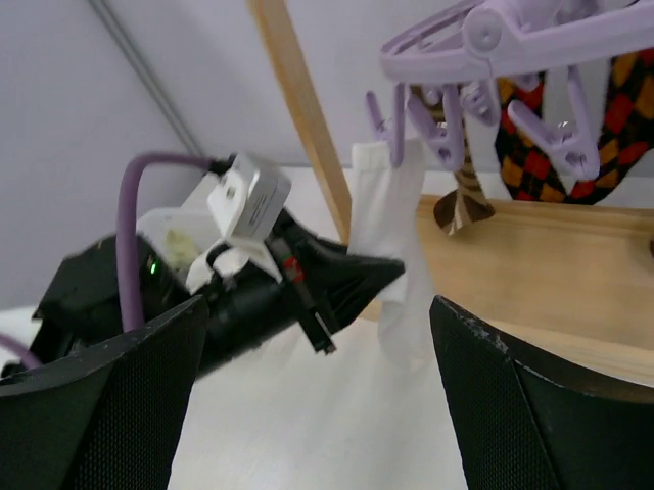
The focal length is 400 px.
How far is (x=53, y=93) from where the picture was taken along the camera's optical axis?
78.1 centimetres

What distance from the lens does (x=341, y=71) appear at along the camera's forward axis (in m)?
0.75

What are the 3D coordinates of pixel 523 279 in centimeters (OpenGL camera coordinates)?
(29.0, -4.5, -58.7)

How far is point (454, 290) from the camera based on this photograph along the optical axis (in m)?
0.61

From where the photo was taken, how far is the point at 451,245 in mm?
667

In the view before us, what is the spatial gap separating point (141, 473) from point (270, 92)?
0.86 m

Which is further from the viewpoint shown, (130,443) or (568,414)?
(130,443)

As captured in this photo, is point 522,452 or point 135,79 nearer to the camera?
point 522,452

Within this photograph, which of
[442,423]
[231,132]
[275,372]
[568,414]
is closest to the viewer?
[568,414]

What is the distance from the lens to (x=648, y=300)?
515 mm

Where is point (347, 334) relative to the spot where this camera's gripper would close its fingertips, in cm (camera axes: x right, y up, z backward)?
(3.6, -11.3, -47.2)

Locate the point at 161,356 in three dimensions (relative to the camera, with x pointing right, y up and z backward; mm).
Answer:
(-44, -29, -107)

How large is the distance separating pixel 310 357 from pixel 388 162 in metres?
0.40

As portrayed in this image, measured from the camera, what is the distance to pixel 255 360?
0.64m

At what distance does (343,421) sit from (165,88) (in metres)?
0.88

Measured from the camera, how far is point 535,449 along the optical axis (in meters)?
0.08

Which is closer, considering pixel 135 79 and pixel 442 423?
pixel 442 423

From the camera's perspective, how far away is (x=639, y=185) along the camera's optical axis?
0.64m

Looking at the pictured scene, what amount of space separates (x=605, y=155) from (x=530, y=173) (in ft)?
0.33

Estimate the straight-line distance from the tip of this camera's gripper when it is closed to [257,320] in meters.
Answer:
0.14

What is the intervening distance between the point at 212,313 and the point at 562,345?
41.3cm

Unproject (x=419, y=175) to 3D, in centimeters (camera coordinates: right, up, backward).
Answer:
(7.4, 5.9, -31.9)

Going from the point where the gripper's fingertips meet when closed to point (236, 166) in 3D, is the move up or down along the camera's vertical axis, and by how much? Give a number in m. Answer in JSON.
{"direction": "up", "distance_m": 0.068}

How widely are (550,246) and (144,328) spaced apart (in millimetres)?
636

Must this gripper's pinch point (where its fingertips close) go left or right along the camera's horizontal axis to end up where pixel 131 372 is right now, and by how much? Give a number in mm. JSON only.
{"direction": "left", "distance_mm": 40}

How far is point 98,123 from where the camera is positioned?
867 millimetres

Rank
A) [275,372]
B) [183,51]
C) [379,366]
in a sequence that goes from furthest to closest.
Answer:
[183,51], [275,372], [379,366]
